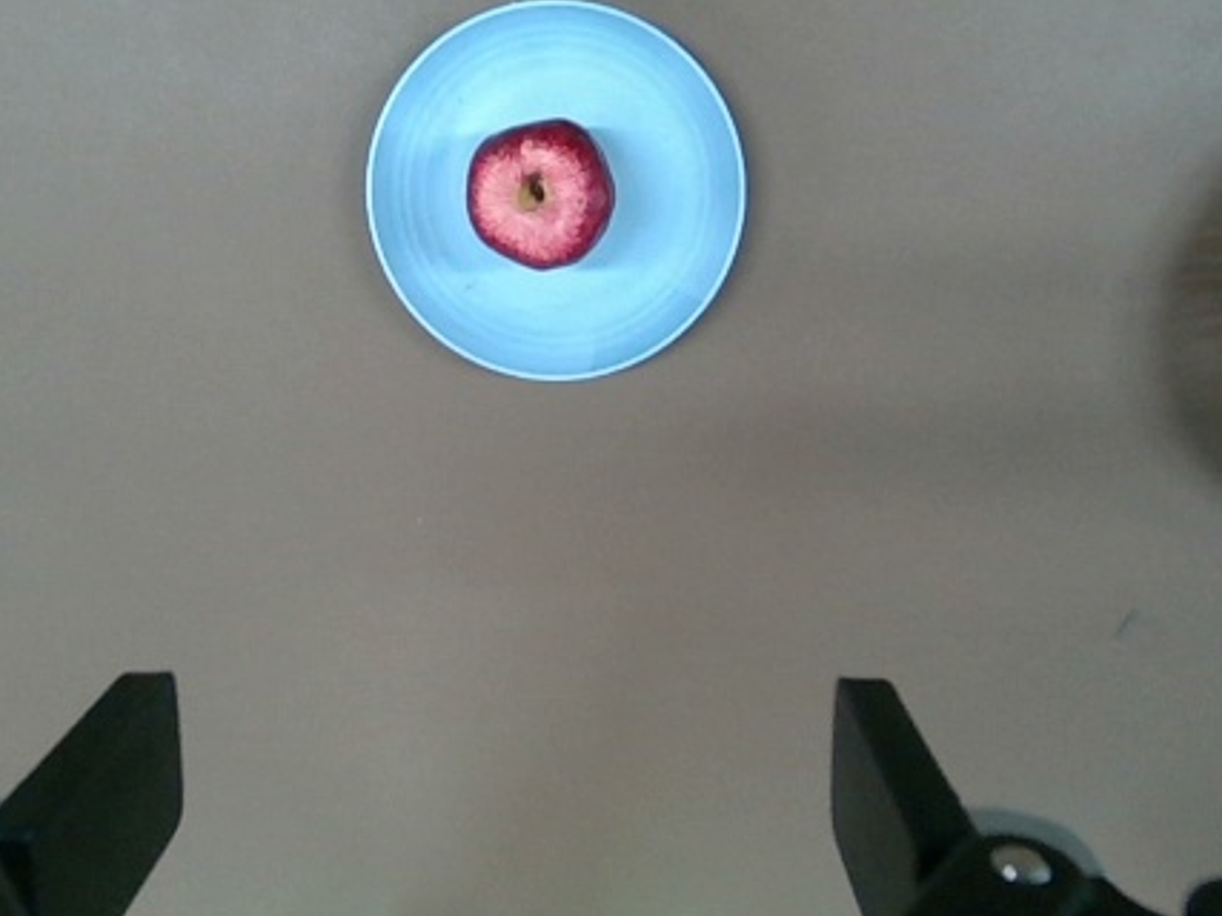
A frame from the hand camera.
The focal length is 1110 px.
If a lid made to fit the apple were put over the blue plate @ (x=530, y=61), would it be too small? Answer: yes
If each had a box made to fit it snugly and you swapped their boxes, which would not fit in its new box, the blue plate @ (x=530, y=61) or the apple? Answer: the blue plate
